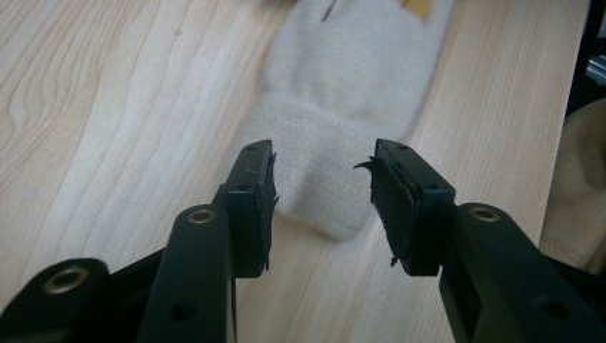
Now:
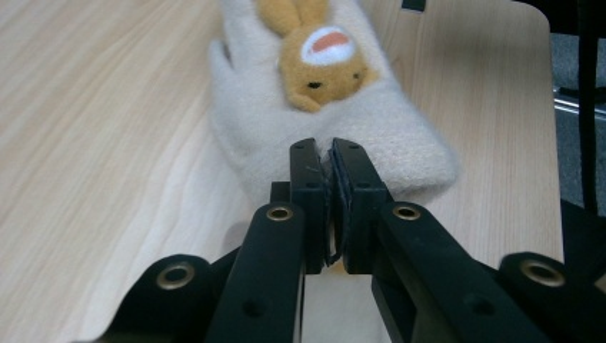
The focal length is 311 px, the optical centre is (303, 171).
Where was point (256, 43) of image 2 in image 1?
out of view
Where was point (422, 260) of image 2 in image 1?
on the gripper
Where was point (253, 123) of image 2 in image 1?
out of view
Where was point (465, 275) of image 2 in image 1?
on the gripper
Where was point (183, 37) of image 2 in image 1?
out of view
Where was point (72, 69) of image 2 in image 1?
out of view
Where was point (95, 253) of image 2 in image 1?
out of view
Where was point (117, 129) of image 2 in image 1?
out of view
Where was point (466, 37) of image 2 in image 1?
out of view
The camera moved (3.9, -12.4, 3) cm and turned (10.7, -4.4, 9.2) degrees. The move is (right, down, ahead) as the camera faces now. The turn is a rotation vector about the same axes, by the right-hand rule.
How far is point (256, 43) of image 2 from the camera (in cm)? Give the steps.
Match in image 1: out of view, so can't triangulate
Depth ≈ 18.4 cm
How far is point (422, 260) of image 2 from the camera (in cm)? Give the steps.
Match in image 1: it moves with the camera, so can't triangulate
Depth ≈ 5.9 cm
